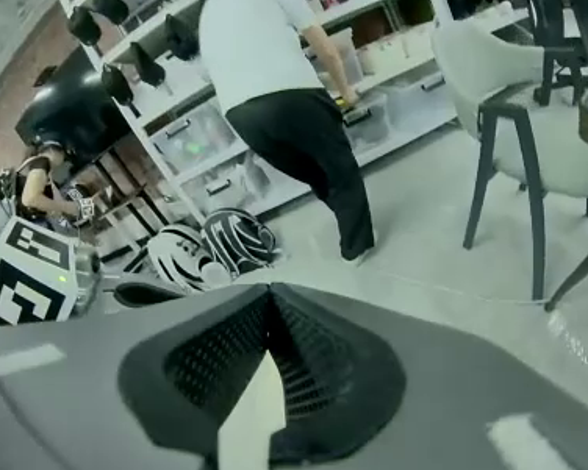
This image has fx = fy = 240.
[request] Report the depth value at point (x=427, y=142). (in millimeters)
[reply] 1401 mm
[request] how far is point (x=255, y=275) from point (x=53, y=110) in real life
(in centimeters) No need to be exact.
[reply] 184 cm
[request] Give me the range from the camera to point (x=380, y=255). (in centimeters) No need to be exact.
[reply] 105 cm
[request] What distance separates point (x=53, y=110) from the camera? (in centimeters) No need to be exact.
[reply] 103 cm
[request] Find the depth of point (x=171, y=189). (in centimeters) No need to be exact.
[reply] 200 cm
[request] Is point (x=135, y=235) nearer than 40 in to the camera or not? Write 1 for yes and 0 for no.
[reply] 0
